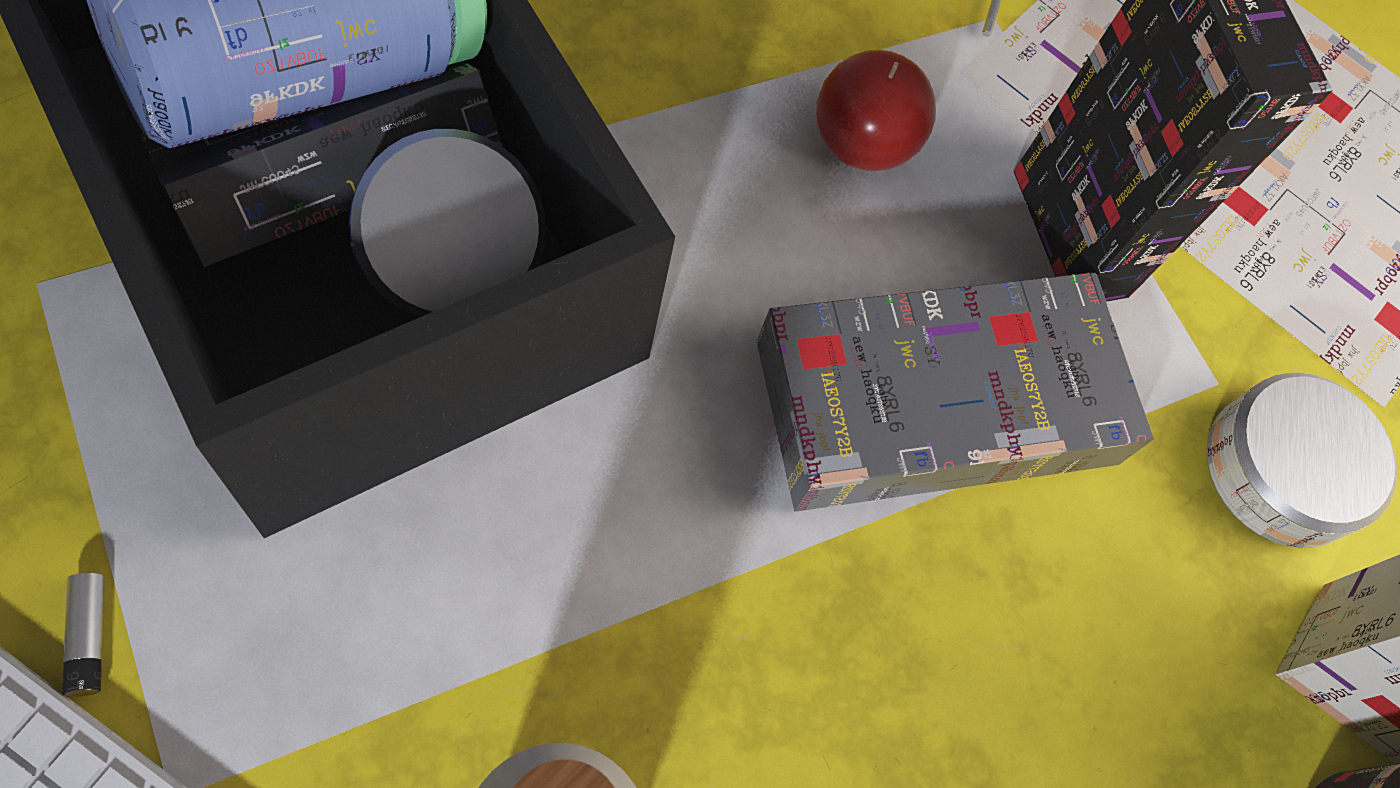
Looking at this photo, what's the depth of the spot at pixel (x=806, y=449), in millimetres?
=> about 548 millimetres
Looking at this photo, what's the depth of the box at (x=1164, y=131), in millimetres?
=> about 535 millimetres
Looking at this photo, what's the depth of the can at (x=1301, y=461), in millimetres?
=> about 585 millimetres
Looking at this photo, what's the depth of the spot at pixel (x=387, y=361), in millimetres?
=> about 452 millimetres
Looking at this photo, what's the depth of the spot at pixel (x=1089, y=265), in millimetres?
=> about 614 millimetres
